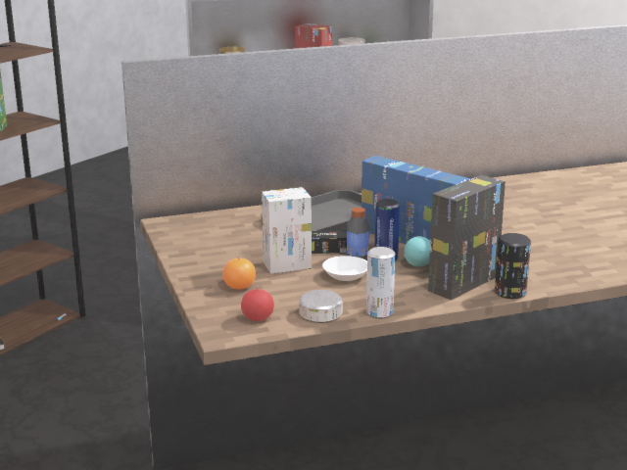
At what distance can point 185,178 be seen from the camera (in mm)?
2497

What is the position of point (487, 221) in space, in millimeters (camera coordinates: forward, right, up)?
(2060, 357, 27)

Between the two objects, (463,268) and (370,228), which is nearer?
(463,268)

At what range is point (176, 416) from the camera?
8.981 feet

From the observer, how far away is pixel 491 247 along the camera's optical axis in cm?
209.7

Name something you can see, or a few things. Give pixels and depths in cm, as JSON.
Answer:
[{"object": "bottle", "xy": [358, 234], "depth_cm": 219.5}]

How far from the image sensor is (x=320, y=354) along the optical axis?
2814mm

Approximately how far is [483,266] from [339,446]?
1.00m

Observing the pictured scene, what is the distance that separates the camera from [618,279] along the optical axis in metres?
2.13

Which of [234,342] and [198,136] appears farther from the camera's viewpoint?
[198,136]

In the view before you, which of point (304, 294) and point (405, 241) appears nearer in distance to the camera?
point (304, 294)

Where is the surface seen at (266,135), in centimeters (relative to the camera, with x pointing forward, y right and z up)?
(252.4, -11.7, 25.0)

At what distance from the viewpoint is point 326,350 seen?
2.81 m

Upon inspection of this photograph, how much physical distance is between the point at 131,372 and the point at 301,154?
43.81 inches

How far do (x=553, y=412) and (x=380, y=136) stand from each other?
1.05 m

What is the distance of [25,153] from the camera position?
3549 mm

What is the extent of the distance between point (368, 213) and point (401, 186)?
0.13m

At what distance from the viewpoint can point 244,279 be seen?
206.3 centimetres
